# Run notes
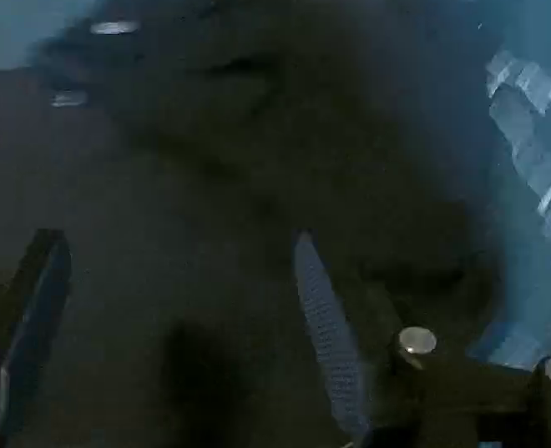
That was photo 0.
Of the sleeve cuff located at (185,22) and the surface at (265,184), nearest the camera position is the surface at (265,184).
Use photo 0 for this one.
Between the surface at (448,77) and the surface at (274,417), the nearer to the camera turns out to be the surface at (274,417).
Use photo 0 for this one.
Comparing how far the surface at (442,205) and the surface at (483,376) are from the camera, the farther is the surface at (442,205).
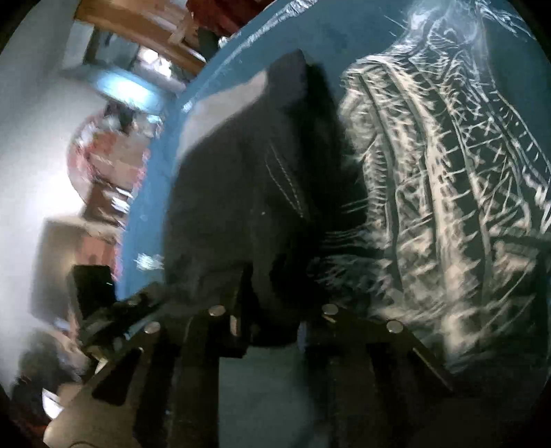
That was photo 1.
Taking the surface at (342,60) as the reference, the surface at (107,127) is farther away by 1274 mm.
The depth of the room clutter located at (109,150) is 1342 mm.
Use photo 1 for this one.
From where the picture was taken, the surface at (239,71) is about 337 mm away.
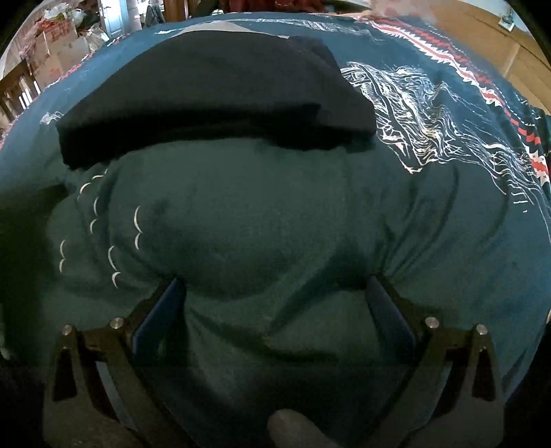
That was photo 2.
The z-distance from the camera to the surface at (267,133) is 111 mm.
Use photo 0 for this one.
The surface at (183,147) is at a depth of 219 mm.
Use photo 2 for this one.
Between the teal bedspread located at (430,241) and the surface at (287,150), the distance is 92 mm.
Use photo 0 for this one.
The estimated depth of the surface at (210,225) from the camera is 200 mm.
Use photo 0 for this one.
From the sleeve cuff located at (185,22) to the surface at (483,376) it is 235 mm.
